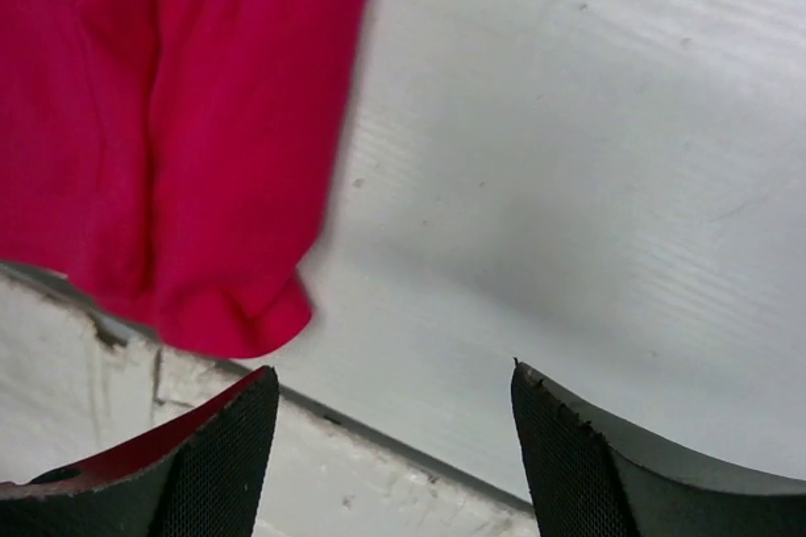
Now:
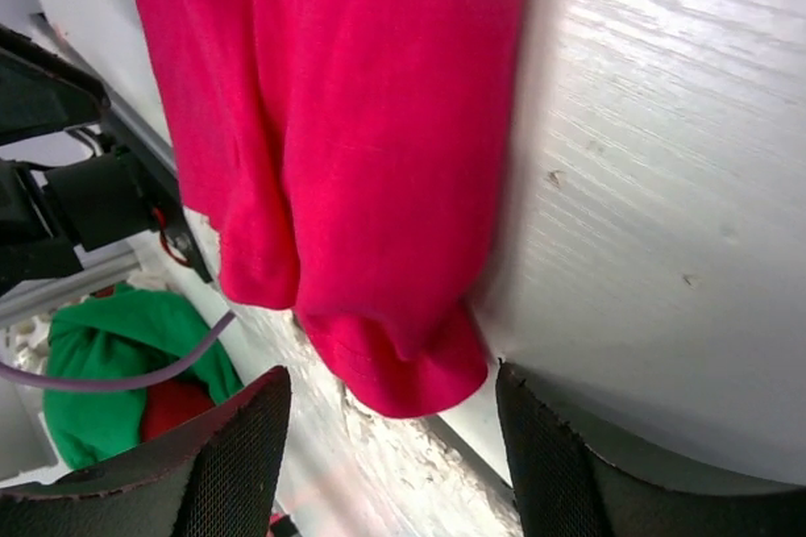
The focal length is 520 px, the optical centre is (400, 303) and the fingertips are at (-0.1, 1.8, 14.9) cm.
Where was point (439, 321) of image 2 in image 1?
[285, 281]
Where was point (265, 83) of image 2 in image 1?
[154, 121]
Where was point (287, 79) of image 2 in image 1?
[177, 118]
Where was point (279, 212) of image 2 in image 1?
[147, 218]
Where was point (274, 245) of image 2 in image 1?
[138, 245]
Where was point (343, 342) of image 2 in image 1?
[199, 314]
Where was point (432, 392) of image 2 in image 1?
[268, 338]
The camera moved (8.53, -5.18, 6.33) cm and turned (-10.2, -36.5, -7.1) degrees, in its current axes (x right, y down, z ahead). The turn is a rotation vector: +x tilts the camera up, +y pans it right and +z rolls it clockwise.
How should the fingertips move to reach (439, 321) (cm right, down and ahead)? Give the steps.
Match in image 1: (285, 281)
Lens distortion: small
With the camera's turn undone = (285, 281) rotated by (10.2, 36.5, 7.1) degrees = (644, 185)
Disparity in x = 644 - 439 = 205 px
Pixels from centre = 644 - 400 = 244 px
Depth = (focal length * move right - pixels from centre * move ahead) / disparity = (520 * 8.53 - 244 * 6.33) / 205 = (4435.6 - 1544.52) / 205 = 2891.08 / 205 = 14.1 cm
Right of the camera = (x - centre x) * depth / focal length = (439 - 400) * 14.1 / 520 = 1.1 cm
Down from the camera = (y - centre y) * depth / focal length = (321 - 303) * 14.1 / 520 = 0.5 cm
Offset = (right, down, depth) - fingertips = (1.1, 0.5, 14.1) - (-0.1, 1.8, 14.9) = (1.2, -1.3, -0.8) cm
If I closed now, would that point be between the fingertips? maybe
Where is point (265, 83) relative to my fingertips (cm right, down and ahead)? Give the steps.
Match in image 1: (154, 121)
Lens distortion: small
With the camera's turn undone = (154, 121) rotated by (10.2, 36.5, 7.1) degrees = (528, 15)
Disparity in x = 528 - 265 = 263 px
Pixels from centre = 528 - 400 = 128 px
Depth = (focal length * move right - pixels from centre * move ahead) / disparity = (520 * 8.53 - 128 * 6.33) / 263 = (4435.6 - 810.24) / 263 = 3625.36 / 263 = 13.8 cm
Right of the camera = (x - centre x) * depth / focal length = (265 - 400) * 13.8 / 520 = -3.6 cm
Down from the camera = (y - centre y) * depth / focal length = (83 - 303) * 13.8 / 520 = -5.8 cm
Offset = (right, down, depth) - fingertips = (-3.6, -5.8, 13.8) - (-0.1, 1.8, 14.9) = (-3.5, -7.6, -1.1) cm
If I closed now, would that point be between the fingertips? no
